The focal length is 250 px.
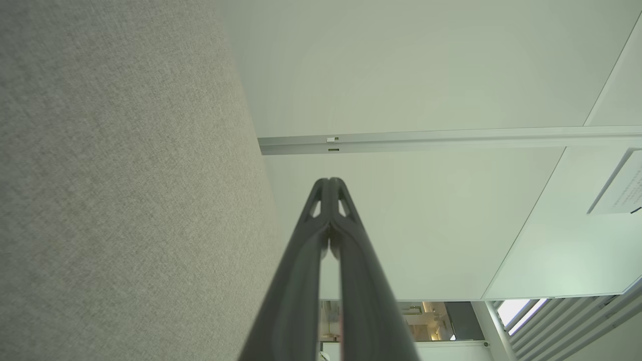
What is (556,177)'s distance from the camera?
0.830m

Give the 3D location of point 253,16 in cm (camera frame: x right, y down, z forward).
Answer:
(-16.8, -37.2, 57.9)

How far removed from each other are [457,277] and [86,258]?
1421mm

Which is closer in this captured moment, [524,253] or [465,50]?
[465,50]

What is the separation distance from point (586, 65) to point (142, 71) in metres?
0.935

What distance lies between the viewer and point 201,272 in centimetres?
23.8

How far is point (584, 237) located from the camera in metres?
1.000

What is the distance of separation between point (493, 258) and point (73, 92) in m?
1.418

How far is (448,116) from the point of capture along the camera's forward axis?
0.708 metres

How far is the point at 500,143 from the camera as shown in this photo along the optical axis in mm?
728

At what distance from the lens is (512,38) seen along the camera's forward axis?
575 mm

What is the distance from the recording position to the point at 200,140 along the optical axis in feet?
0.801

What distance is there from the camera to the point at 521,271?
1.150 metres

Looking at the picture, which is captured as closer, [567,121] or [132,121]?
[132,121]

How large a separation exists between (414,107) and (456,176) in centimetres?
31.7

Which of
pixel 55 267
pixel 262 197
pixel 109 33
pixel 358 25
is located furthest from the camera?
pixel 358 25

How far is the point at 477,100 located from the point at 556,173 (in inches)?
17.86

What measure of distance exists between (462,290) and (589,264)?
577 millimetres

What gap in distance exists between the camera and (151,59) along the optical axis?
18.3 centimetres

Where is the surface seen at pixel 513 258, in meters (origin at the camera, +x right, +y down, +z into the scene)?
(0.872, 0.404, 1.096)

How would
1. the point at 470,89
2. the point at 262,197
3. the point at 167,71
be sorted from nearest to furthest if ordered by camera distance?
the point at 167,71 → the point at 262,197 → the point at 470,89

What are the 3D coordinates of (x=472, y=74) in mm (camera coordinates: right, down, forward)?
(390, -253, 632)
